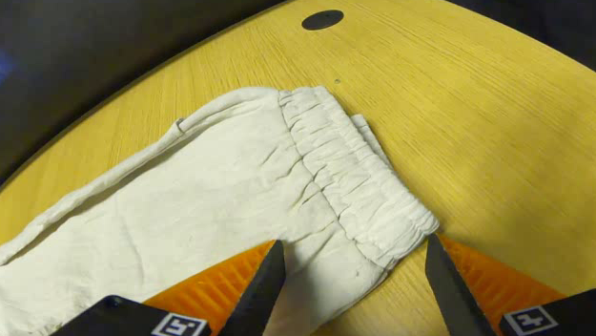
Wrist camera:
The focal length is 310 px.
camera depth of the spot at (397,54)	253 mm
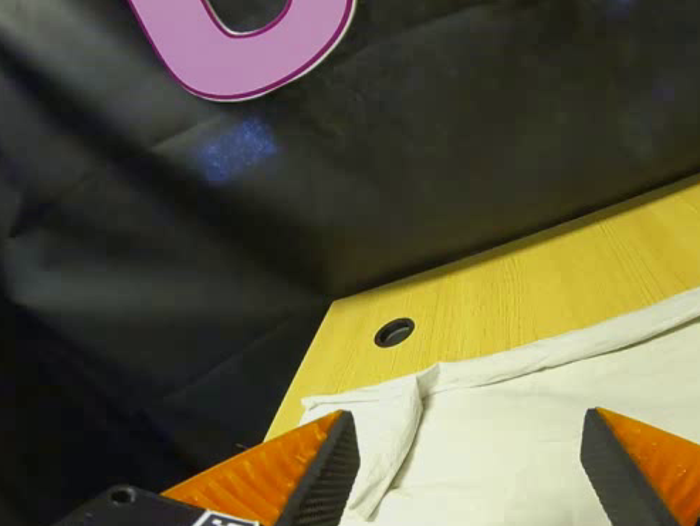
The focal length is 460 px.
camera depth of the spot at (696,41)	336 mm
